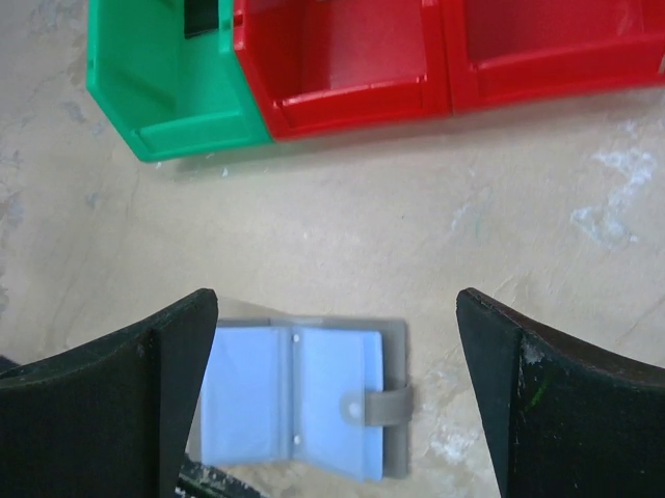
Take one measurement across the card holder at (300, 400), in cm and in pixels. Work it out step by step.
Real size ≈ 10.2 cm
Edges: (298, 460), (314, 317)
Size in the image = √((314 − 298)² + (460 − 317)²) = 144 px
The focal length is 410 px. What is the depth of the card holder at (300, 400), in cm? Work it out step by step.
Depth = focal length × real size ÷ size in the image = 410 × 10.2 ÷ 144 = 29.0 cm
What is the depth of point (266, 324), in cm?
30.4
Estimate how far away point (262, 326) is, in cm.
29.7
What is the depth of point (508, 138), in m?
0.26
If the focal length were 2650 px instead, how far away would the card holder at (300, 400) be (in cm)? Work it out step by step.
Depth = focal length × real size ÷ size in the image = 2650 × 10.2 ÷ 144 = 187.7 cm
